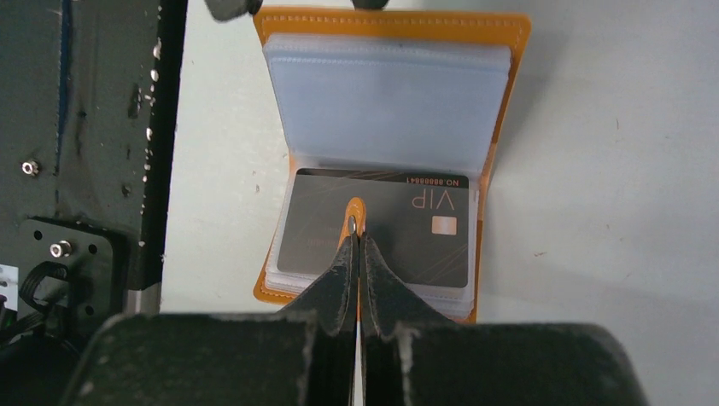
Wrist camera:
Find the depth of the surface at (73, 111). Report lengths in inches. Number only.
8.7
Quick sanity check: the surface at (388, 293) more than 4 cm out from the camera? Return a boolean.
true
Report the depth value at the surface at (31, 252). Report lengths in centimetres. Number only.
23.5
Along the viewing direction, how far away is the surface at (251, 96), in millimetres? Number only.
202
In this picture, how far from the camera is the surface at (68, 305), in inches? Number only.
9.2
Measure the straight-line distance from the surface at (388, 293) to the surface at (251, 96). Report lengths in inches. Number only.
6.0
